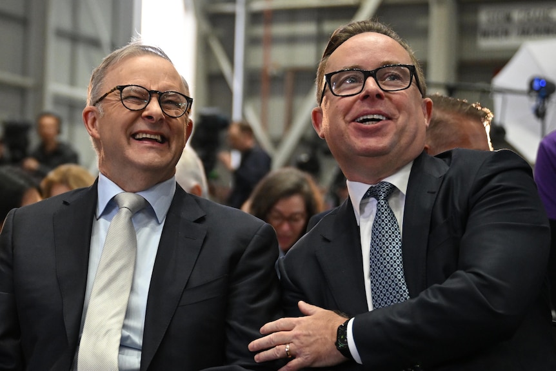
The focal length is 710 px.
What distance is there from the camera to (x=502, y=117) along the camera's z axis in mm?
6082

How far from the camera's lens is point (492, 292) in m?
1.47

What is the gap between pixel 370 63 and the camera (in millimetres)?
1808

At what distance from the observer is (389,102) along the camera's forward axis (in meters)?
1.79

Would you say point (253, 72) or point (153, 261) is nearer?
point (153, 261)

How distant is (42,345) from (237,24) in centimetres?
981

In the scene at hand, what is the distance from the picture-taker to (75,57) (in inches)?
380

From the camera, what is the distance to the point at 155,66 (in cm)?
186

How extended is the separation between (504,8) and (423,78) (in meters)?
8.21

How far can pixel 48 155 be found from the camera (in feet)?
21.0

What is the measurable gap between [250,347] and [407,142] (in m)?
0.64

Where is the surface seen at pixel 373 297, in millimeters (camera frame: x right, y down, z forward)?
(227, 268, 1691)

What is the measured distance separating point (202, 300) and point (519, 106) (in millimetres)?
5011

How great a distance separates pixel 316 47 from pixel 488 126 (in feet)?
27.7

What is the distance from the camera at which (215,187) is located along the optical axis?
291 inches

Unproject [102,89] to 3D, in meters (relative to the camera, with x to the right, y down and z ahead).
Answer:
(-0.47, -0.26, 1.89)

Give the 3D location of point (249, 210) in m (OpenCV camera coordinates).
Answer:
(-0.14, 0.12, 3.42)

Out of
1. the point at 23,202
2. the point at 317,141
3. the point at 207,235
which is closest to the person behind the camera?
the point at 207,235

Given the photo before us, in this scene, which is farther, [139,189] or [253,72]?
[253,72]

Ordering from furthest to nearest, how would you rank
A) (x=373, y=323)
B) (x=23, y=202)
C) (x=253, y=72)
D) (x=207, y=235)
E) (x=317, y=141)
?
(x=253, y=72) → (x=317, y=141) → (x=23, y=202) → (x=207, y=235) → (x=373, y=323)

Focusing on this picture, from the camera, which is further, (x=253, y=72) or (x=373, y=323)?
(x=253, y=72)

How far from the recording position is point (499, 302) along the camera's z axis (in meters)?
1.46

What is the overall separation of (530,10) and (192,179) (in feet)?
25.0
